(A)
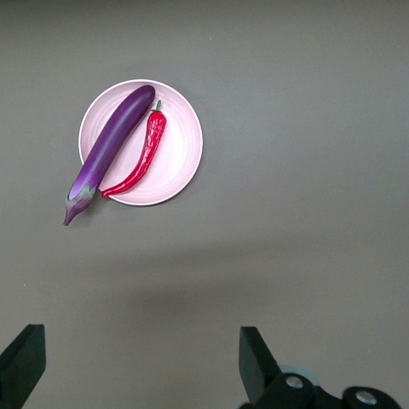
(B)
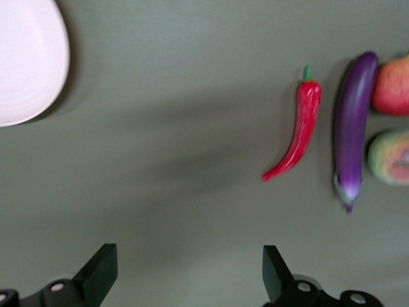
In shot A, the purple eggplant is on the left.
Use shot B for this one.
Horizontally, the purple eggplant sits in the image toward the right.
